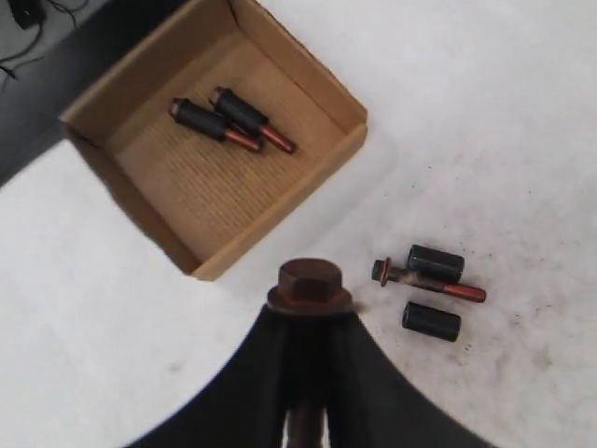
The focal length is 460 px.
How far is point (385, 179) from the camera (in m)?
0.371
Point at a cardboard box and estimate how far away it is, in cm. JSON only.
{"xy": [281, 210], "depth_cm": 34.5}
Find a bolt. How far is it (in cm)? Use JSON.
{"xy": [310, 283], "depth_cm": 10.4}
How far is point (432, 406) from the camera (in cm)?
7.2
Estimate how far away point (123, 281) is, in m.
0.372
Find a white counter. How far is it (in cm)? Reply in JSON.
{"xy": [522, 112], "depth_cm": 37.2}
